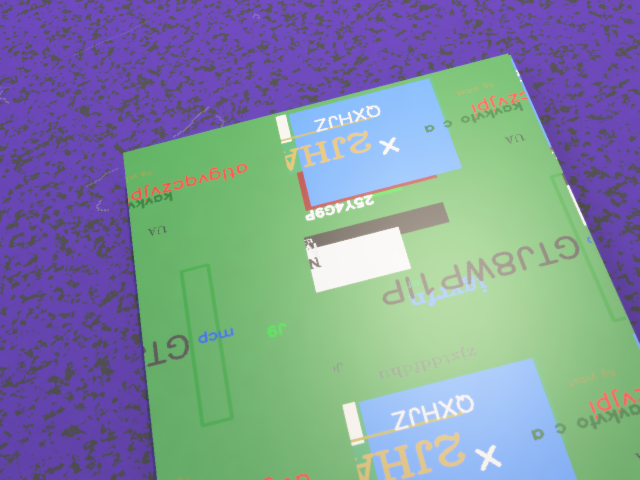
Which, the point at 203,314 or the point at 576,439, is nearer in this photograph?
the point at 576,439

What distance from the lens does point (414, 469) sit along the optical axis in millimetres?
352

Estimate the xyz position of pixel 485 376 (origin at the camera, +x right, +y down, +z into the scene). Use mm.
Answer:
(52, 43, 368)

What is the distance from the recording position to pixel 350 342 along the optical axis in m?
0.385

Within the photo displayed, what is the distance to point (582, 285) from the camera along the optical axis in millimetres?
383

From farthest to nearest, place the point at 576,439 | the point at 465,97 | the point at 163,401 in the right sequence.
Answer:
the point at 465,97, the point at 163,401, the point at 576,439

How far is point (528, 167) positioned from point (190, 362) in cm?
13.7

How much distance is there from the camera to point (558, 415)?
1.164 ft

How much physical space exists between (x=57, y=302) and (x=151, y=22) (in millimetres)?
154

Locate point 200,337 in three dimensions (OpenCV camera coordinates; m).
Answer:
(-0.040, 0.033, 0.397)

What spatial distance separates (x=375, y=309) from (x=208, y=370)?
59mm

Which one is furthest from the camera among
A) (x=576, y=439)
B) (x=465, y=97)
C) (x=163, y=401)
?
(x=465, y=97)

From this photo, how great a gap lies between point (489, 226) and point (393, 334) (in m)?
0.054

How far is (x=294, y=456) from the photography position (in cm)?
36.2

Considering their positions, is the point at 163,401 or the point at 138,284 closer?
the point at 163,401

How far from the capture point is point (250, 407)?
0.376 m

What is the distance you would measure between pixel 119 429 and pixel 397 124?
15.2cm

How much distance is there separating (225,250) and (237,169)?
0.039m

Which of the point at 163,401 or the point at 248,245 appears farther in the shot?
the point at 248,245

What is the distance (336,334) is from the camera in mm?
388

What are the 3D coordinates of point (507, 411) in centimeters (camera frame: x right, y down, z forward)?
(5.7, 5.2, 35.9)

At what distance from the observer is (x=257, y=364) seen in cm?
38.6

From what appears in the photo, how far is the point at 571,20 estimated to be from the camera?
18.93 inches
